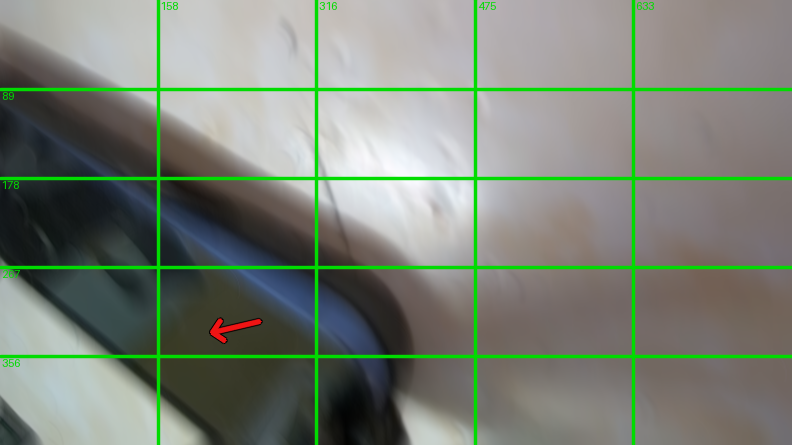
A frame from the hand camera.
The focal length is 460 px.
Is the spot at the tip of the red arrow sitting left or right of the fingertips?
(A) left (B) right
A
